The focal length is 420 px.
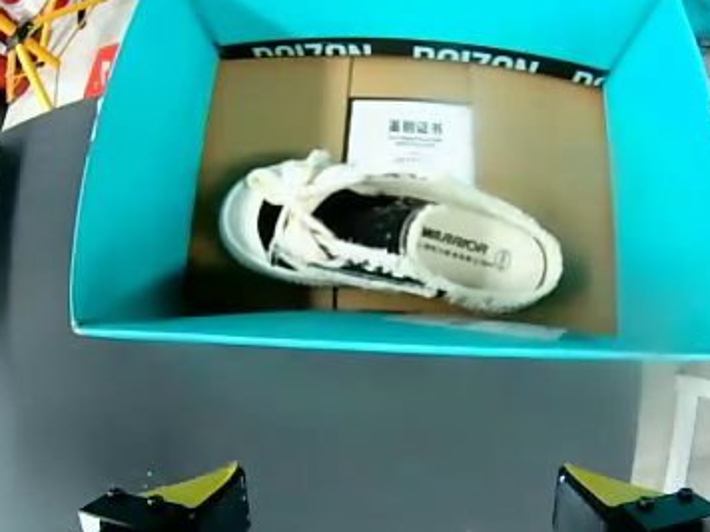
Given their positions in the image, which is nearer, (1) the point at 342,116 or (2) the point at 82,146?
(1) the point at 342,116

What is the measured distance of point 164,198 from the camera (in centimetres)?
32.0

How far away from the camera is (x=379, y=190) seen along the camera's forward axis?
0.946 ft

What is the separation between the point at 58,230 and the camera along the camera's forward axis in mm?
400

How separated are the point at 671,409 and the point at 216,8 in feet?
4.42

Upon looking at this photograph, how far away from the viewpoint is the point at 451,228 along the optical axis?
0.31 metres

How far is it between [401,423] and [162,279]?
0.23 m

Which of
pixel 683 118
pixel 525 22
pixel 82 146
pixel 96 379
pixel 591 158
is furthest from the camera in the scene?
pixel 82 146

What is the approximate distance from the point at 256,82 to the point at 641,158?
0.36 meters

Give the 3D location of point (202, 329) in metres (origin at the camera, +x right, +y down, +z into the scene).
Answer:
(-0.082, 0.032, 0.213)

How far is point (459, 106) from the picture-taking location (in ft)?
1.18

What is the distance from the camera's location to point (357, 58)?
0.38 meters

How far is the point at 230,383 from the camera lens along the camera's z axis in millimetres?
353

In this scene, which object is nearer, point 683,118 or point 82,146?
point 683,118

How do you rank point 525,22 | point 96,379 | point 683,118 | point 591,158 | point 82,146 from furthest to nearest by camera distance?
point 82,146 > point 96,379 > point 591,158 > point 525,22 > point 683,118

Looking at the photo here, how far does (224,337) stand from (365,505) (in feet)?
0.74

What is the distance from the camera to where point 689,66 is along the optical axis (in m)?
0.21

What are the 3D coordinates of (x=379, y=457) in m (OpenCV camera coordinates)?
(0.019, 0.161, 0.330)

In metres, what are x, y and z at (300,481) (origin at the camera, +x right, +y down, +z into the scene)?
(-0.053, 0.186, 0.334)

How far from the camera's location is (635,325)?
0.946 ft

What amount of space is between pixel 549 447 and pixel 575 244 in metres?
0.18

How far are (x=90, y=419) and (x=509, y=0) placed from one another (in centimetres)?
55.5

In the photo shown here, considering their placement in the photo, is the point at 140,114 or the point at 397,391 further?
the point at 397,391
